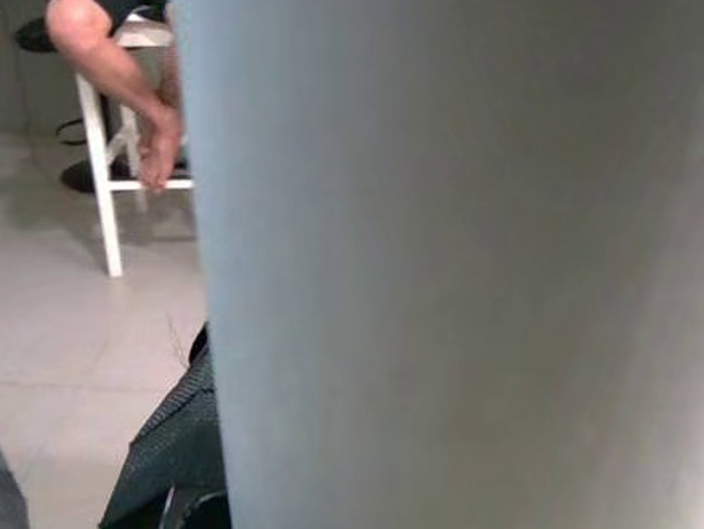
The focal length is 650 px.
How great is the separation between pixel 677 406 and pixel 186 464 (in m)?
0.045

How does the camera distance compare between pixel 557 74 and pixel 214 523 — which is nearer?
pixel 557 74

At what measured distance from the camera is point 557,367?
0.047 m

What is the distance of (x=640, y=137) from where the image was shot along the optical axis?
40 mm

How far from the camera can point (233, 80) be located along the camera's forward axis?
0.046 metres

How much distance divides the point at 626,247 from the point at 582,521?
0.025m

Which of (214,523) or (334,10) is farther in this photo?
(214,523)

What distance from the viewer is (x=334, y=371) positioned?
0.166ft

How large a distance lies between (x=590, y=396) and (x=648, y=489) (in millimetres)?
12

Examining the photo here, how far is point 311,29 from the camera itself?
41 mm

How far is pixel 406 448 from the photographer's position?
52 millimetres

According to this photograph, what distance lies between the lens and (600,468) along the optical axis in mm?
51

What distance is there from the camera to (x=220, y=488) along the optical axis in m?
0.062

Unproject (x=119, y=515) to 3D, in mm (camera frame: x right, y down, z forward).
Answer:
(-23, 25, 65)

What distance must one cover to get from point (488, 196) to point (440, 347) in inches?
0.47

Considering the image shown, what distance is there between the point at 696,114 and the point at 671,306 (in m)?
0.013

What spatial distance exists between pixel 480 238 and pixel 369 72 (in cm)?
1.3

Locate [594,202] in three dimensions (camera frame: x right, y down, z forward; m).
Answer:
(0.016, -0.004, 0.042)

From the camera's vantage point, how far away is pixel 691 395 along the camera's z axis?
49mm

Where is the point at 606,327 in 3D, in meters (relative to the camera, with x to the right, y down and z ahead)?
(0.018, 0.004, 0.046)
